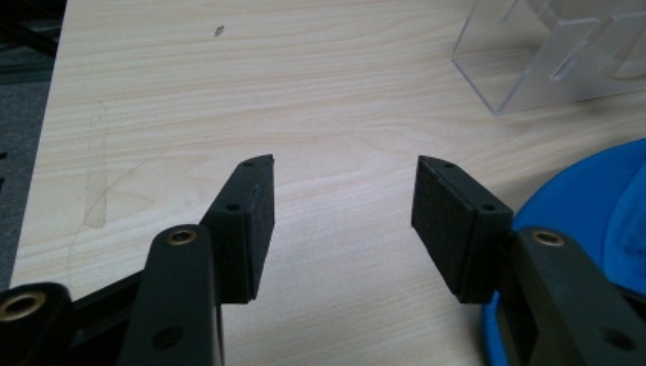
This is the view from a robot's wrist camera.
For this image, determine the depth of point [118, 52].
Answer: Around 0.233m.
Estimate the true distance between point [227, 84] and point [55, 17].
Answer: Roughly 1.293m.
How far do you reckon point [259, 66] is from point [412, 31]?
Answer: Close to 0.134m.
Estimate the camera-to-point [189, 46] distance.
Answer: About 0.242m from the camera.
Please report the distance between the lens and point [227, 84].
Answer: Somewhere near 0.223m.
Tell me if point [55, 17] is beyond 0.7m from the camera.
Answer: Yes.
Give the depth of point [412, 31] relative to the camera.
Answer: 0.276m, roughly.
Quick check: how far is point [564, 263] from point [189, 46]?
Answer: I get 0.258m.
